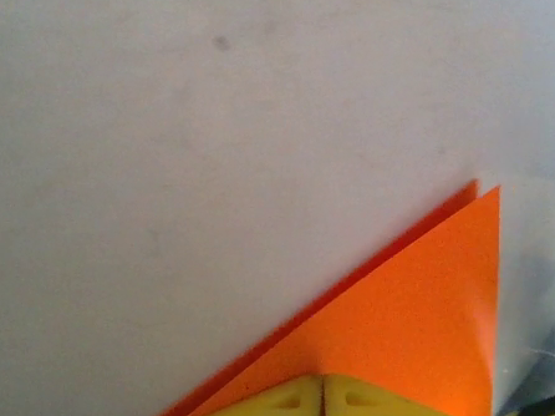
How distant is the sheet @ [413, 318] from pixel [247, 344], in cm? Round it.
About 5 centimetres.
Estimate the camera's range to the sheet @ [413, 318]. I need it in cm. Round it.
About 12 centimetres.
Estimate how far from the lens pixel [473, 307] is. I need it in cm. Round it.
About 13 centimetres.
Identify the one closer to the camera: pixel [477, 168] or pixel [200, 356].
Pixel [200, 356].
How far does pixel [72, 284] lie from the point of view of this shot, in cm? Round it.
About 6 centimetres.
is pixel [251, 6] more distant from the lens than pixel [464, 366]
No.
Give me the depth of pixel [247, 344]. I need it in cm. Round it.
About 8 centimetres.
